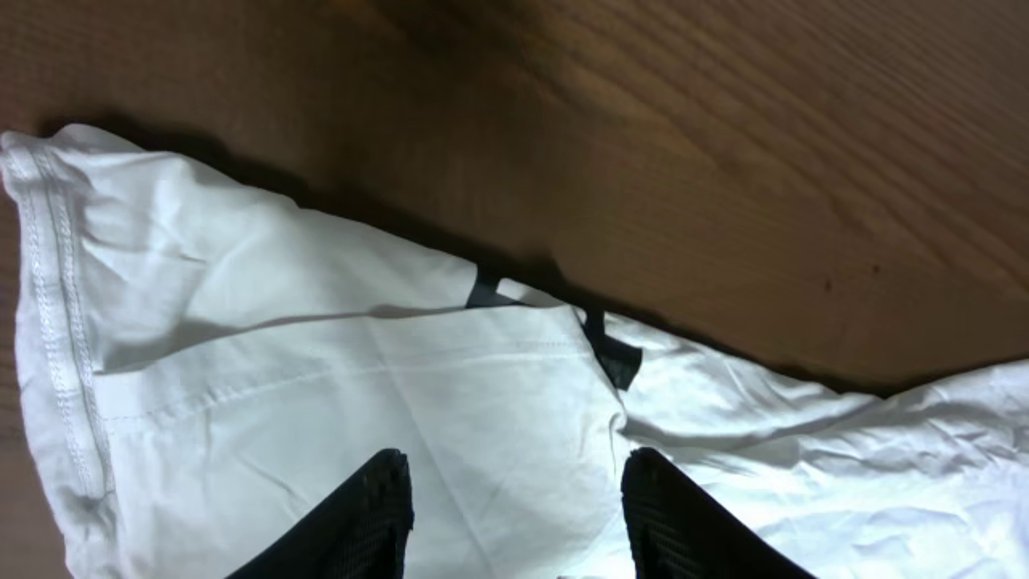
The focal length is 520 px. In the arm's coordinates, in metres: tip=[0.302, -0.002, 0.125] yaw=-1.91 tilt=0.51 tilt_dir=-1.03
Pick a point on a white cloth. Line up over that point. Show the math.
White cloth: pixel (254, 344)
Spot straight below the gripper: (411, 352)
Error right in the picture ≈ -0.058 m
Error up in the picture ≈ 0.006 m
Picture right, in the arm's axes = (cos(yaw), sin(yaw)) = (cos(-1.91), sin(-1.91)) = (-0.333, -0.943)
Picture up, in the arm's axes = (-sin(yaw), cos(yaw)) = (0.943, -0.333)
Move = error right × picture right + error up × picture up = -0.058 × (-0.333, -0.943) + 0.006 × (0.943, -0.333) = (0.025, 0.053) m
Target = tip + move = (0.302, -0.002) + (0.025, 0.053) = (0.327, 0.051) m
Distance to move = √(0.025² + 0.053²) = 0.059 m
Lined up before the move (within 0.02 m)? 0.059 ≥ 0.02, so no
